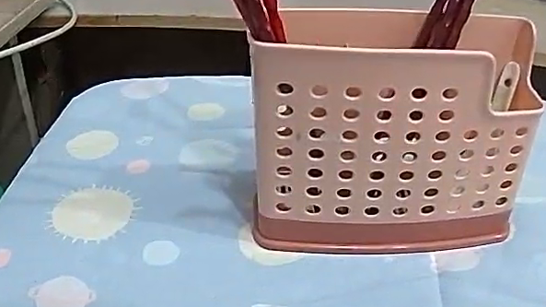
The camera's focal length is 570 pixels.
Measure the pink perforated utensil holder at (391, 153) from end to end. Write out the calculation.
Actual span ≈ 15.9 cm
Opposite edges: (396, 9), (396, 252)
Apparent span = 252 − 9 = 243 px
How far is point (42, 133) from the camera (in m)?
0.835
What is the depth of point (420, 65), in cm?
28.8
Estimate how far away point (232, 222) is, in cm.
40.2
